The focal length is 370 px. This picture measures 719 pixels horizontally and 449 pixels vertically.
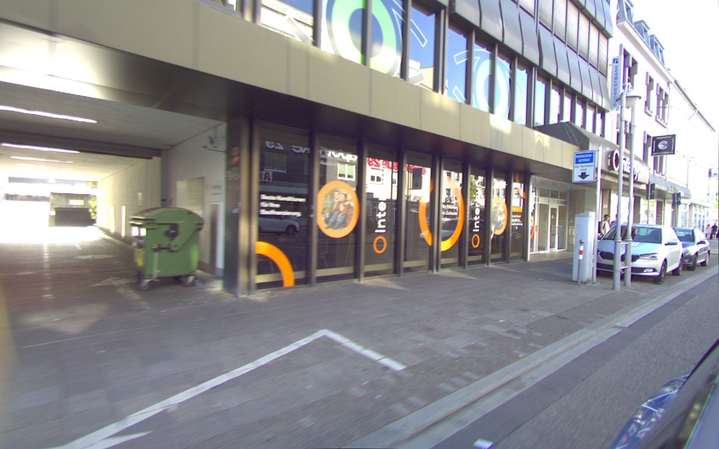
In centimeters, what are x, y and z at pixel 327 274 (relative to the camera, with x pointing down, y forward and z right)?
(121, 852, -63)

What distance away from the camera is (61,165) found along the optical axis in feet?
50.0

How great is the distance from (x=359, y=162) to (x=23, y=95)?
566 centimetres

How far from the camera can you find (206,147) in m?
7.61

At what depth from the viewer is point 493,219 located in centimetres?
1125

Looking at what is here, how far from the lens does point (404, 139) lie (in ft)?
27.6

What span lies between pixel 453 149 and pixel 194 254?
6271 mm

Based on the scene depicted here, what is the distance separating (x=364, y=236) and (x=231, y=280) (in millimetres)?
2878

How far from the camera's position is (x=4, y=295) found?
5.81 metres

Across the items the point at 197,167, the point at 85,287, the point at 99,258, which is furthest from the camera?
the point at 99,258

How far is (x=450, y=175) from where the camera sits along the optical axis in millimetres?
10008

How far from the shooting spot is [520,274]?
9490 millimetres

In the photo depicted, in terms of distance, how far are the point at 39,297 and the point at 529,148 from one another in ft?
34.2

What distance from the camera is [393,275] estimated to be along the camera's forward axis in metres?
8.55

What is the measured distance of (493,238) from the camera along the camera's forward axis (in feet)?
45.3

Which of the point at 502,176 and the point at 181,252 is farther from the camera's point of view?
the point at 502,176

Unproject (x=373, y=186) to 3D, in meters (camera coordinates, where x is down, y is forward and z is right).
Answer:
(-0.82, 9.49, 0.49)

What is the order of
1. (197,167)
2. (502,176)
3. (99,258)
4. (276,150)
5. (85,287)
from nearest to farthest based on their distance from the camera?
(85,287) → (197,167) → (276,150) → (99,258) → (502,176)

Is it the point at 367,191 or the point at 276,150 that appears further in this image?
the point at 276,150

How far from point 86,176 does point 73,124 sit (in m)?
16.2

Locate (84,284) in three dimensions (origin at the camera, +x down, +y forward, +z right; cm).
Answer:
(113, 672, -488)

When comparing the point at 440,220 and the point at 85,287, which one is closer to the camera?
the point at 85,287

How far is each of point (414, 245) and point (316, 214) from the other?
12.6ft
